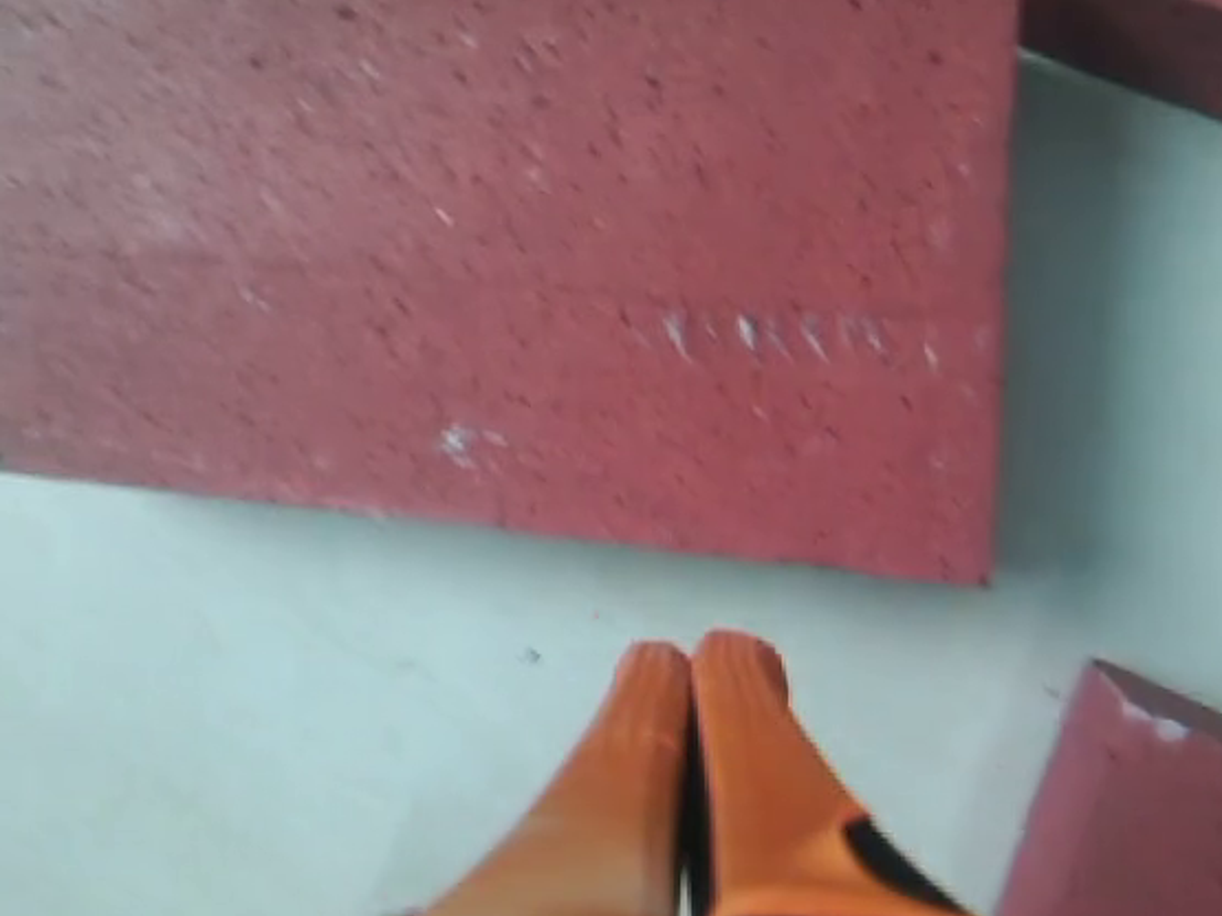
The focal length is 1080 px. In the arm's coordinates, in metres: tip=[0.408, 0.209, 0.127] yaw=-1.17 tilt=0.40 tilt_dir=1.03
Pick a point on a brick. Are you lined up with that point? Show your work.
Brick: at (1201, 864)
Going straight down, the gripper lands at: (808, 579)
Error right in the image ≈ 0.072 m
Error up in the image ≈ -0.047 m
Image right, in the arm's axes = (cos(yaw), sin(yaw)) = (cos(-1.17), sin(-1.17)) = (0.390, -0.921)
Image up, in the arm's axes = (-sin(yaw), cos(yaw)) = (0.921, 0.390)
Move = error right * image right + error up * image up = 0.072 * (0.390, -0.921) + (-0.047) * (0.921, 0.390) = (-0.015, -0.085) m
Goal = tip + move = (0.408, 0.209) + (-0.015, -0.085) = (0.393, 0.124) m
Length of the move = sqrt((-0.015)^2 + (-0.085)^2) = 0.086 m
Lined up (within 0.02 m)? 0.086 >= 0.02, so no
